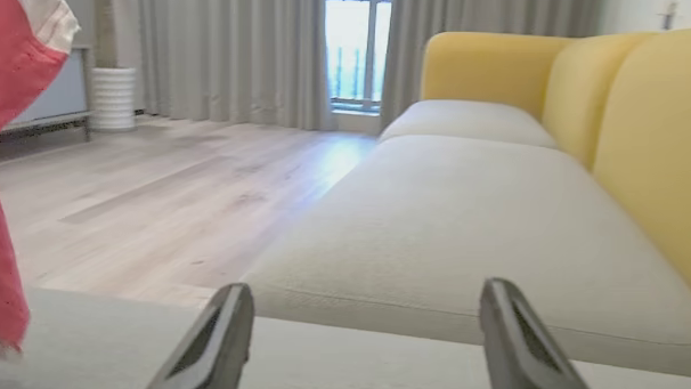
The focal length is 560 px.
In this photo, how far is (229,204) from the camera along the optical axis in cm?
209.9

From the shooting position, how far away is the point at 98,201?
2.070 metres

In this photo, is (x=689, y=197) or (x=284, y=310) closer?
(x=284, y=310)

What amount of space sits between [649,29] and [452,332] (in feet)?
7.097

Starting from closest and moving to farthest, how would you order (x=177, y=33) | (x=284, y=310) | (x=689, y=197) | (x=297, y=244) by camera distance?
(x=284, y=310) → (x=297, y=244) → (x=689, y=197) → (x=177, y=33)

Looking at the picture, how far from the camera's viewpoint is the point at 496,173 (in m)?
1.121

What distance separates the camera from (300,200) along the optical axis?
2201mm

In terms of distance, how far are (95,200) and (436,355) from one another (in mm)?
1921

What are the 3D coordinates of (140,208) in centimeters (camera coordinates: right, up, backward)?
(-72.6, -5.1, -201.5)

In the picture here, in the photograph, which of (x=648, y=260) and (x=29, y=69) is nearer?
(x=29, y=69)

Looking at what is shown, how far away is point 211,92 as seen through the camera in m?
4.029

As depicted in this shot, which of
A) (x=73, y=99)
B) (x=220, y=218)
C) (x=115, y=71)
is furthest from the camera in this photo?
(x=115, y=71)

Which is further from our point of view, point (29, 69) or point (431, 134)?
point (431, 134)

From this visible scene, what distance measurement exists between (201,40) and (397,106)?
1417mm

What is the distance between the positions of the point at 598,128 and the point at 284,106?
2647 millimetres

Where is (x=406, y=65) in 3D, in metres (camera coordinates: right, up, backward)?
(0.391, 0.815, -3.689)

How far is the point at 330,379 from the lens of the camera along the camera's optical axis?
37.1 cm

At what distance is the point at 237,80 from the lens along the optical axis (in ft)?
13.048

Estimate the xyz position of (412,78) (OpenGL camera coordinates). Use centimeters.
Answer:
(42.9, 73.9, -369.7)

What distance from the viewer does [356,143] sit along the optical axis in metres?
3.477

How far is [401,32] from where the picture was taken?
366.1cm

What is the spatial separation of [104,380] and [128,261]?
126.0cm

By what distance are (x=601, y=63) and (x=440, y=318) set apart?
1285 mm
